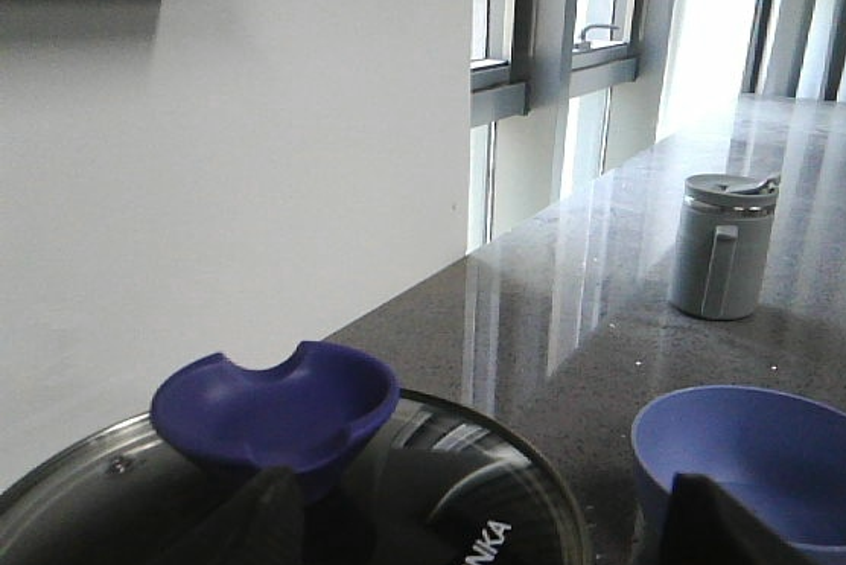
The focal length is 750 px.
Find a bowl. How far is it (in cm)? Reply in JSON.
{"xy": [306, 414], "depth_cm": 19.9}
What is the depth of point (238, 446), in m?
0.18
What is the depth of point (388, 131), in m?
0.66
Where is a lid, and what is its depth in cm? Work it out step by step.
Pixel: (728, 191)
Endpoints: (686, 189), (778, 192)
Size in pixels = √((778 − 686)² + (192 − 189)²) = 92 px
True size ≈ 8.3 cm
Distance = focal length × true size / size in pixels = 750 × 8.3 / 92 = 67.7 cm
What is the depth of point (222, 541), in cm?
8.4
